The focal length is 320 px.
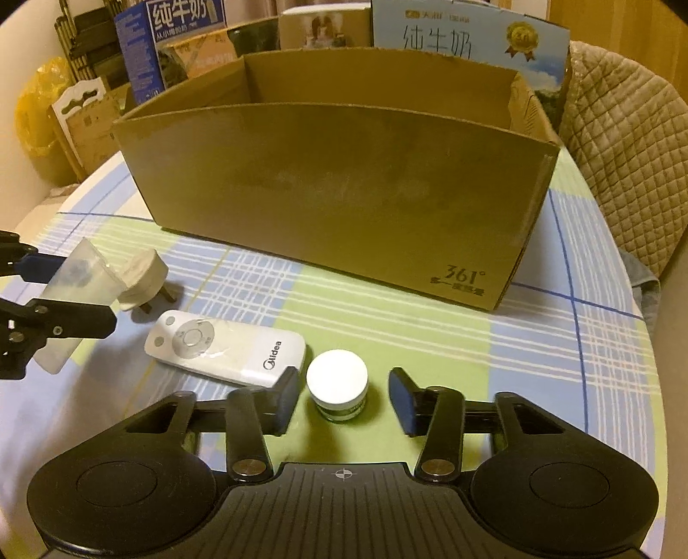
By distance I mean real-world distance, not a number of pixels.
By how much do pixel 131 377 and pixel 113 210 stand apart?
27.3cm

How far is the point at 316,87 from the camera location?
320mm

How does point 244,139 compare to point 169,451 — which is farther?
point 244,139

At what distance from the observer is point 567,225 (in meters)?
0.26

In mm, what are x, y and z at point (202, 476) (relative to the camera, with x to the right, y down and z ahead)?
(-27, 35, 51)

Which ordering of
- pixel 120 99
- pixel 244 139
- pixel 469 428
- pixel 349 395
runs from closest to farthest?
1. pixel 469 428
2. pixel 349 395
3. pixel 244 139
4. pixel 120 99

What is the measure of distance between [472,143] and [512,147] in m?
0.02

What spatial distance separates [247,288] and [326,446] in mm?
133

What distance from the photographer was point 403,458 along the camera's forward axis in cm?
15.4

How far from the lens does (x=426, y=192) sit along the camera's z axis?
15.6cm

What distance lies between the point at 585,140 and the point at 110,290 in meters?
0.66

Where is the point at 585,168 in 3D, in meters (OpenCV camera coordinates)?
(0.433, -0.231, 0.418)

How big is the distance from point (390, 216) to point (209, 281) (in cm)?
15.5

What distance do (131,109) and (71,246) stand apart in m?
0.89

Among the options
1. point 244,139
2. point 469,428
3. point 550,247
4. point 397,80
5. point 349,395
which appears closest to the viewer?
point 469,428

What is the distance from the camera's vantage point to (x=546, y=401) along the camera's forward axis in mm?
164

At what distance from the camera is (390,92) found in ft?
0.97

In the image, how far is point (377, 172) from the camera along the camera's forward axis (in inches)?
6.21

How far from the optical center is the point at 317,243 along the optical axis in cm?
22.1

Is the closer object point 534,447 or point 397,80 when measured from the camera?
point 534,447

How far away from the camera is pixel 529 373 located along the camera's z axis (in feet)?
0.58

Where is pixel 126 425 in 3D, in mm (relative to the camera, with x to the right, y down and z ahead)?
(-55, 32, 63)

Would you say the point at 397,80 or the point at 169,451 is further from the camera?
the point at 397,80
